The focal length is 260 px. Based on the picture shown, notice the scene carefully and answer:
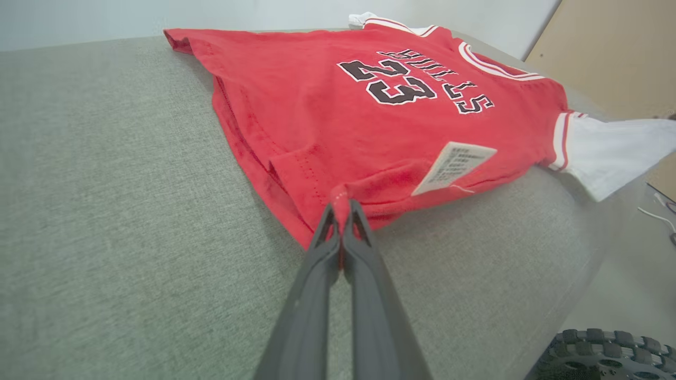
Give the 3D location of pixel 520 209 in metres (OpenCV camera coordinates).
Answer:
(0.152, 0.007, 0.211)

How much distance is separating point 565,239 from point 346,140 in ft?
0.66

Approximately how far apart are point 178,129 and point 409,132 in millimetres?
192

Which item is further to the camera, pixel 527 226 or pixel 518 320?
pixel 527 226

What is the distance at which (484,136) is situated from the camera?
10.13 inches

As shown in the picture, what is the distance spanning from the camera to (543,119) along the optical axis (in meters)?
0.31

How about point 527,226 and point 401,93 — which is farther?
point 401,93

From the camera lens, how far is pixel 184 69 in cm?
23.9

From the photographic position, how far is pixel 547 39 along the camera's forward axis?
998mm

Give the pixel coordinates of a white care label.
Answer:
(454, 166)

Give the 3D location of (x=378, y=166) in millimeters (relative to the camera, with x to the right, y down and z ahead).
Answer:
(31, -28, 200)

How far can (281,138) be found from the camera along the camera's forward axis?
19.3cm

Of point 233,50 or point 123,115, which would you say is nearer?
point 123,115

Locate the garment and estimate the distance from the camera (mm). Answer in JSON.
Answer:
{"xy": [317, 105], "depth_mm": 229}

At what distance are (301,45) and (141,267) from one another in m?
0.30

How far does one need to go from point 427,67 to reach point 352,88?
0.14 metres

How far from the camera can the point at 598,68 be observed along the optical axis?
2.926 ft

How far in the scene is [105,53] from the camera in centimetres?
24.2

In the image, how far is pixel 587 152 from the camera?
26.6 centimetres

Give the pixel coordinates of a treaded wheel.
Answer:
(597, 353)
